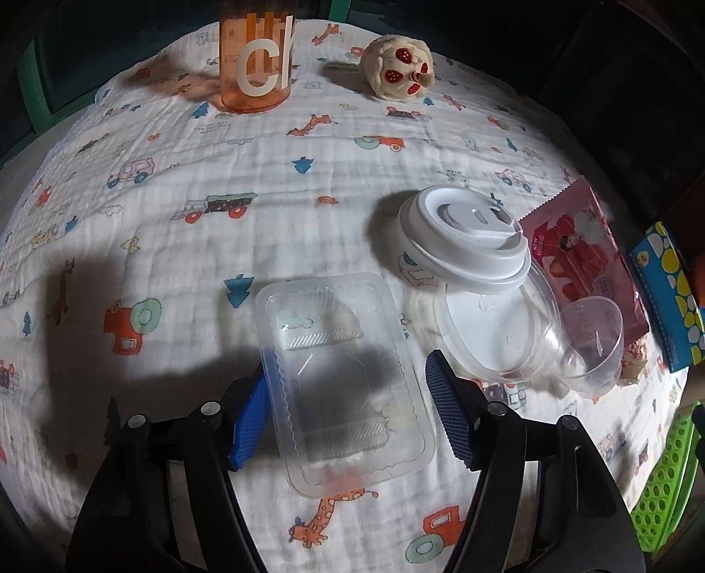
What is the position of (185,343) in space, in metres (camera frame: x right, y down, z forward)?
(-0.085, 0.029, 0.115)

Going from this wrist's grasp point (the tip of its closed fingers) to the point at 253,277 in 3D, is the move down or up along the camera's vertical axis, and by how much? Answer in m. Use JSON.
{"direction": "up", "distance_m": 0.039}

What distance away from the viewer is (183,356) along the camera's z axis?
0.112 meters

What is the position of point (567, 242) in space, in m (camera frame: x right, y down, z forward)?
(0.157, -0.032, 0.154)

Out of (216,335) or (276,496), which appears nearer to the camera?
(276,496)

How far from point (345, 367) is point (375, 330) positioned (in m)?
0.025

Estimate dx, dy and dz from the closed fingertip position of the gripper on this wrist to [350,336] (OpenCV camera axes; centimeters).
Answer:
(-0.2, -0.9, 0.4)

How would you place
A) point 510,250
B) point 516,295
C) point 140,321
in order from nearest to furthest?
point 140,321 → point 510,250 → point 516,295

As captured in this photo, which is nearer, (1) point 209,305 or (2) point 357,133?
(1) point 209,305

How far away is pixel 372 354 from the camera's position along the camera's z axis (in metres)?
0.132

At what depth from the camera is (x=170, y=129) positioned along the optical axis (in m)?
0.185

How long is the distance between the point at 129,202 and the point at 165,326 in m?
0.109

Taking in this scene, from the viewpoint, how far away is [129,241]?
5.15 inches

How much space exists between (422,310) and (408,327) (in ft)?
0.044

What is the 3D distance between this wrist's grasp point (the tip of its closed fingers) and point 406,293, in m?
0.047

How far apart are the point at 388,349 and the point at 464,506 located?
101 millimetres

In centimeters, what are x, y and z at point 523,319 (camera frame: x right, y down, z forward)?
(11.6, 2.4, 16.0)

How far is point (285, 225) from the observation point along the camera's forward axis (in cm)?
15.7

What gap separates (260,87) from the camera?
18.7 centimetres

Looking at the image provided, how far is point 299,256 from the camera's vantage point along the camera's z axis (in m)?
0.149

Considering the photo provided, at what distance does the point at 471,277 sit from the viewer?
0.134 m

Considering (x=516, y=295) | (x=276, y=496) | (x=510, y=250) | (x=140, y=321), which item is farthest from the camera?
(x=516, y=295)

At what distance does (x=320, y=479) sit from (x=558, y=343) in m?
0.183

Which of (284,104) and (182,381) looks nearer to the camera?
(182,381)

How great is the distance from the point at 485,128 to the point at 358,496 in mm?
403

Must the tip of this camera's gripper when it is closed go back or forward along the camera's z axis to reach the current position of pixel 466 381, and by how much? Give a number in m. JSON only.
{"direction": "back", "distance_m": 0.039}

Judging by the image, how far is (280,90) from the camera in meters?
0.205
